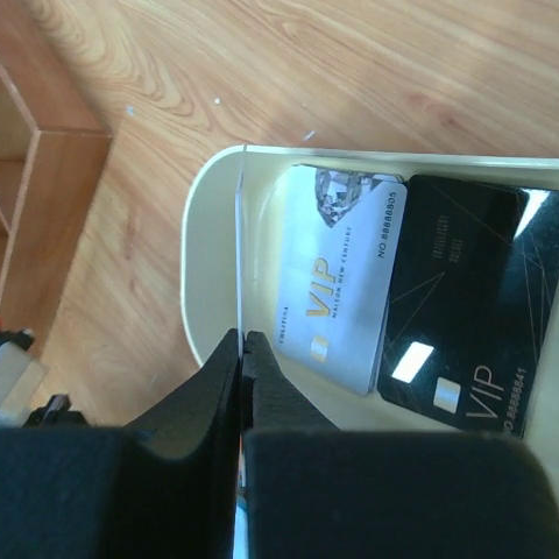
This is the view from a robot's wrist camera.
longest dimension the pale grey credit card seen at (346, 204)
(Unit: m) around 0.087 meters
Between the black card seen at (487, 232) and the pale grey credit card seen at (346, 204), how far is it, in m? About 0.056 meters apart.
